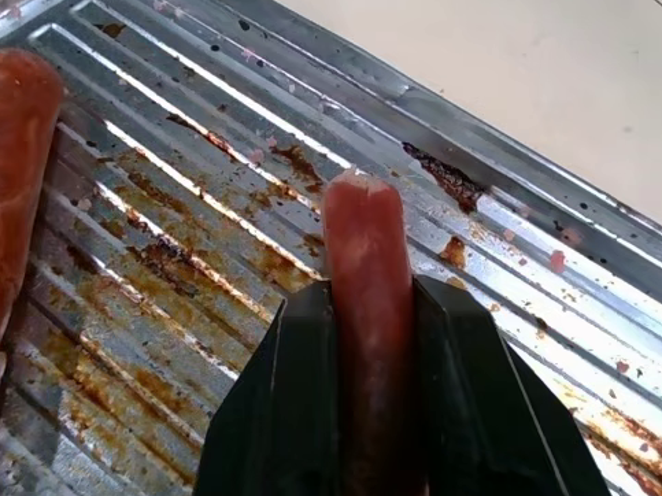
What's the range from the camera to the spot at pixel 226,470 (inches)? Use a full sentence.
The estimated depth of the spot at pixel 226,470 from the camera is 2.4 inches.
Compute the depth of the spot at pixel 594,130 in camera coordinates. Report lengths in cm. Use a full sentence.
From where the picture was taken, the spot at pixel 594,130 is about 13.6 centimeters away.
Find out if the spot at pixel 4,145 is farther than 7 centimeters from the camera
yes
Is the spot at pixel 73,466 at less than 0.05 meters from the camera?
no
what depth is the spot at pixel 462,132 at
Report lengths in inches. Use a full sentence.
The spot at pixel 462,132 is at a depth of 5.2 inches.
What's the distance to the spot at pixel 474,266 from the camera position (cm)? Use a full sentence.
Looking through the camera, the spot at pixel 474,266 is about 11.8 centimeters away.
